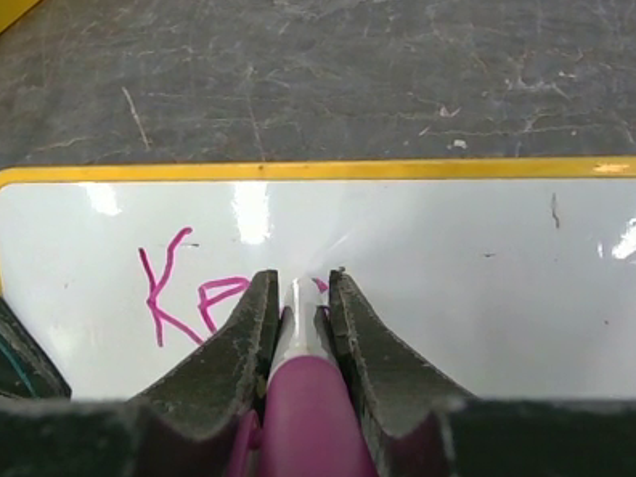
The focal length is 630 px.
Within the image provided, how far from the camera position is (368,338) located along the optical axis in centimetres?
10.4

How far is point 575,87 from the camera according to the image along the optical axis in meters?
0.36

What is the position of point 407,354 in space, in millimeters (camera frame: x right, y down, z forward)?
(14, 18, 98)

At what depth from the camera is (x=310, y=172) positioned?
20.6cm

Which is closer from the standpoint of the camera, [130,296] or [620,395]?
[620,395]

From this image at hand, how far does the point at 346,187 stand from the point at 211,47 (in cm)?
29.9

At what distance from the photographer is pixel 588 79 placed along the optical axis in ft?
1.19

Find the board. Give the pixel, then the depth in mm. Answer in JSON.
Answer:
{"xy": [527, 294], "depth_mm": 193}

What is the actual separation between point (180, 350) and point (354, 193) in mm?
92

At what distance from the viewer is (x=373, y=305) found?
21.0 cm

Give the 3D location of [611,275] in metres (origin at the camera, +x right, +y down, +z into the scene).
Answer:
(0.086, 0.011, 0.184)

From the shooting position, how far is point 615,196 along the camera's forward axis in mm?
179

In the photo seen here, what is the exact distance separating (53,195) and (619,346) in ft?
0.67

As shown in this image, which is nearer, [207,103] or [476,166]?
[476,166]

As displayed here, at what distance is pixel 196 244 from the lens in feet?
0.74

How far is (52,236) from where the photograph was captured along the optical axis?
0.24m

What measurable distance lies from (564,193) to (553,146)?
0.18m

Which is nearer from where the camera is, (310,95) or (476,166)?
(476,166)

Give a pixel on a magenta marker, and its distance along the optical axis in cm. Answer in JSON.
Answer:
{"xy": [313, 453], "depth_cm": 7.2}
